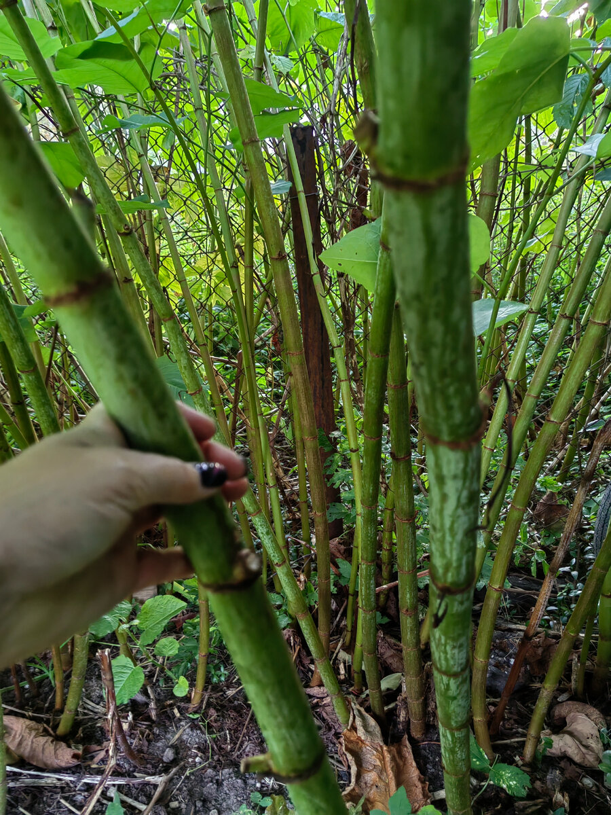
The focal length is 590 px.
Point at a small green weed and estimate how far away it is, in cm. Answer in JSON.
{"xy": [500, 773], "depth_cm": 57.2}
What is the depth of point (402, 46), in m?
0.19
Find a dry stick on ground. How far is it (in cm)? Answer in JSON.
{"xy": [113, 706], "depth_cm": 65.6}
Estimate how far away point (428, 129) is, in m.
0.20
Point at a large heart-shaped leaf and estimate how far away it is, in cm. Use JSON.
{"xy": [519, 85], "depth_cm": 40.1}
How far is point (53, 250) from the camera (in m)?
0.22
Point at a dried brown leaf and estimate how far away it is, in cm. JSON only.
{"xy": [578, 733], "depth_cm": 65.7}
